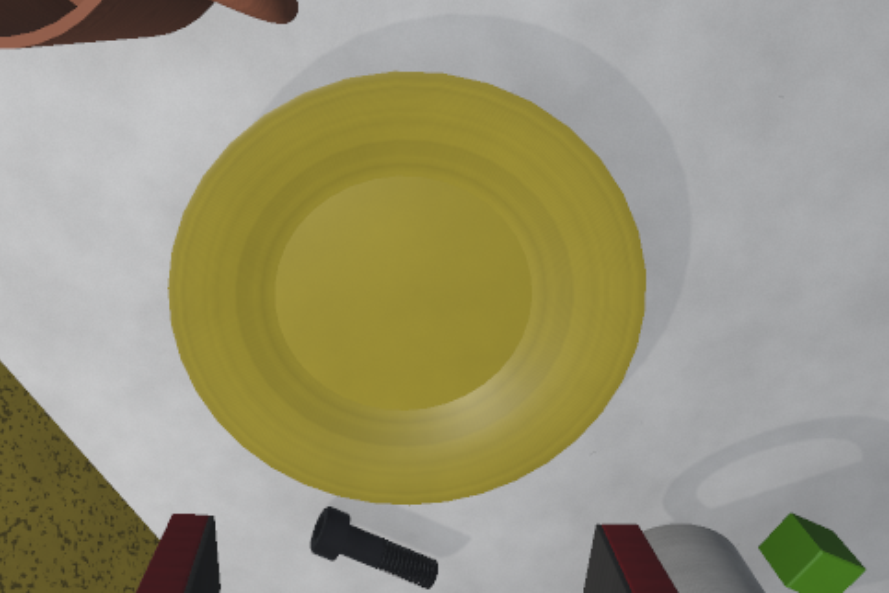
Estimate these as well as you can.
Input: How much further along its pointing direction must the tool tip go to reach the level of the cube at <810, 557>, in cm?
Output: about 13 centimeters
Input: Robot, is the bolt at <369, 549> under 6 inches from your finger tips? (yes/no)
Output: no
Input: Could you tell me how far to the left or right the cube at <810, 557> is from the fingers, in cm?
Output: 21 centimeters right
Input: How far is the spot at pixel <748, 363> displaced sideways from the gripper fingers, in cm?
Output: 17 centimeters right
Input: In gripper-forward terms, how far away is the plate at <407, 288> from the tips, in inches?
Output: about 6 inches
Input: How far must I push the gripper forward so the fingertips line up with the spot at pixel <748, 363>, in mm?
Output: about 155 millimeters
